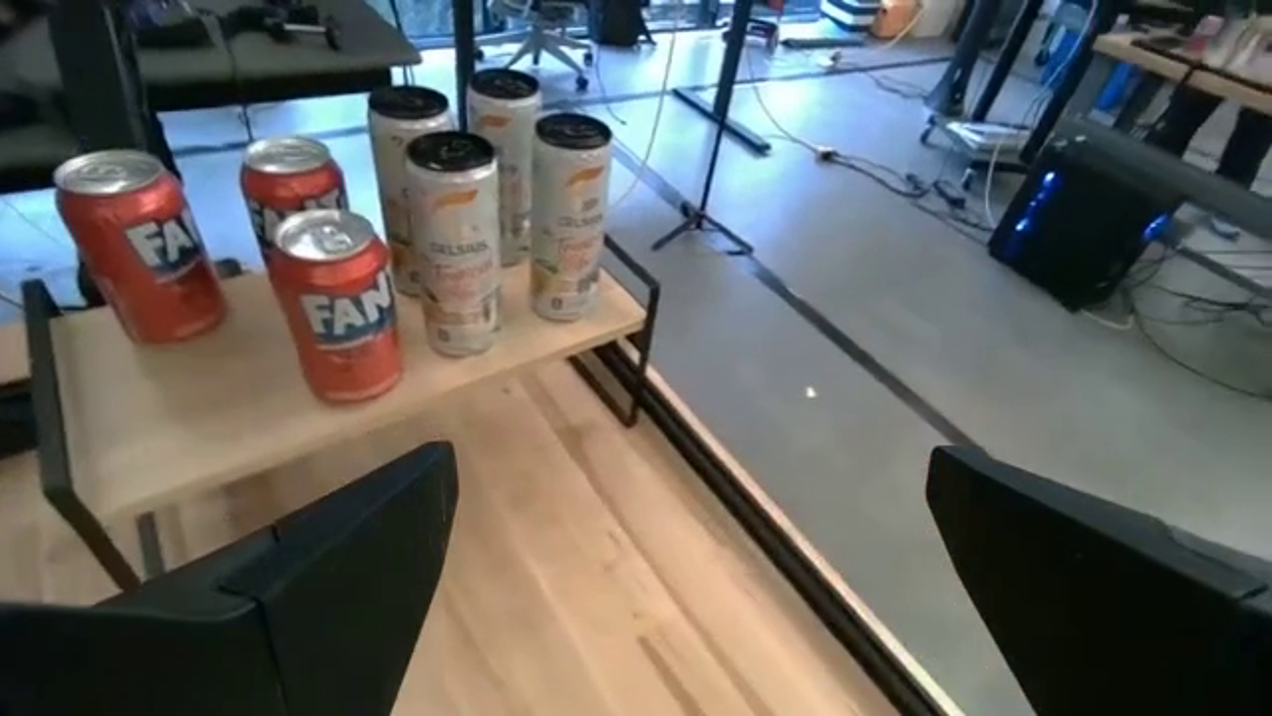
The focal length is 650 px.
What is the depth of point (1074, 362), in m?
2.314
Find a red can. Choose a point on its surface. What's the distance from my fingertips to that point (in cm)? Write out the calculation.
Where the fingertips would meet: at (711, 467), depth ≈ 10.9 cm
Red can: at (328, 259), depth ≈ 36.6 cm
Ahead = object depth − fingertip depth = 36.6 − 10.9 = 25.7 cm
Right of the fingertips ≈ -19.4 cm
Down from the fingertips ≈ -7.5 cm
Total distance = √(ahead² + right² + down²) = √(25.7² + (-19.4)² + (-7.5)²) = 33.1 cm
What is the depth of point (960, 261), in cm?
273.5
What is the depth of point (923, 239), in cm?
282.1
